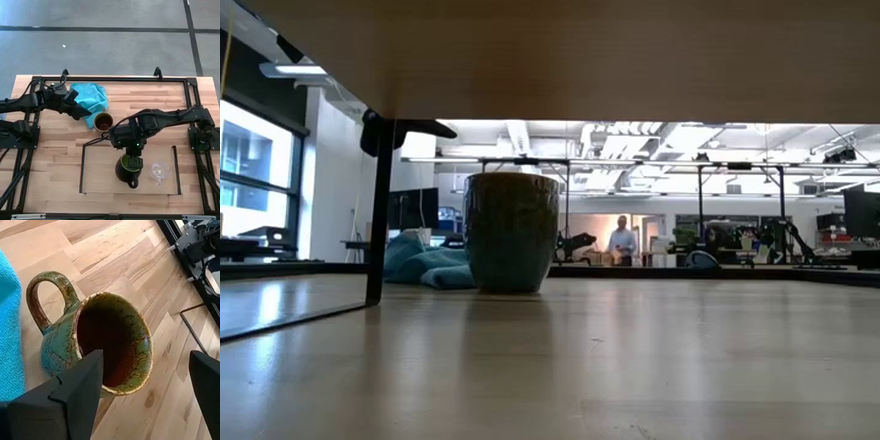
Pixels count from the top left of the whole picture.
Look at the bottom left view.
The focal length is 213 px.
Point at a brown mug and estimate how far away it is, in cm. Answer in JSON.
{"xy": [94, 342], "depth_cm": 27.2}
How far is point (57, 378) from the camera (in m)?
0.07
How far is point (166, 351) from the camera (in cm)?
45.8
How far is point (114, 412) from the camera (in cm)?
32.0
